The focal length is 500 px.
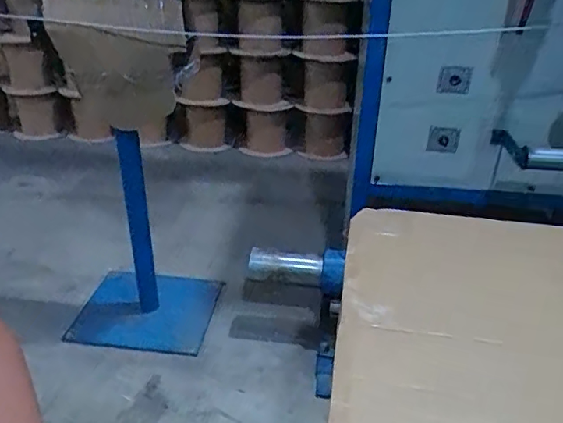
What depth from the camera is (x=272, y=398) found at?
1.441m

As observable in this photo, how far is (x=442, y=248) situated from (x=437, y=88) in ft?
2.750

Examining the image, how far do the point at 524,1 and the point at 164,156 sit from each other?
218.9cm

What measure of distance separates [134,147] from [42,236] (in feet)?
3.180

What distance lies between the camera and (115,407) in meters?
1.416

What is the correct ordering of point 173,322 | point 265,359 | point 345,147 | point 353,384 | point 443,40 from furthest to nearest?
1. point 345,147
2. point 173,322
3. point 265,359
4. point 443,40
5. point 353,384

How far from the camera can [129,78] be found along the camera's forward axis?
1.400 meters

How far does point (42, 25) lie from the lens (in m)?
1.258

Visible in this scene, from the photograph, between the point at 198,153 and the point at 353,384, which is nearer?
the point at 353,384

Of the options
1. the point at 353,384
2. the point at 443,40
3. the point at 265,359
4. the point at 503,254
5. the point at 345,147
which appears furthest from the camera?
the point at 345,147

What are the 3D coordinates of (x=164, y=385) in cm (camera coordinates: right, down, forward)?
(-34.4, 51.1, 145.8)

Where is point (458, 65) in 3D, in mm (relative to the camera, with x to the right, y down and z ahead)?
(473, -390, 1326)

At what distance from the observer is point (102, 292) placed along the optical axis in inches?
74.34

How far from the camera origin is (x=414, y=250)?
33.31 inches

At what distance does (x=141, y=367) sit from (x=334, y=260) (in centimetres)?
67.1

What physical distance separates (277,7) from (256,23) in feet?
0.700

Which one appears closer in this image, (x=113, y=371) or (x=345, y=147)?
(x=113, y=371)

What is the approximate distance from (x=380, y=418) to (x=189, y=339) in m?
1.279

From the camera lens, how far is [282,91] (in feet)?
8.805

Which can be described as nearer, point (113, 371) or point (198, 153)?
point (113, 371)

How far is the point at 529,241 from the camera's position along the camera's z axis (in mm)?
817

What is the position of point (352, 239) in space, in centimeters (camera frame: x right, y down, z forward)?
(12.5, 5.0, 87.5)

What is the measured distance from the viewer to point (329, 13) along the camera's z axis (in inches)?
79.99
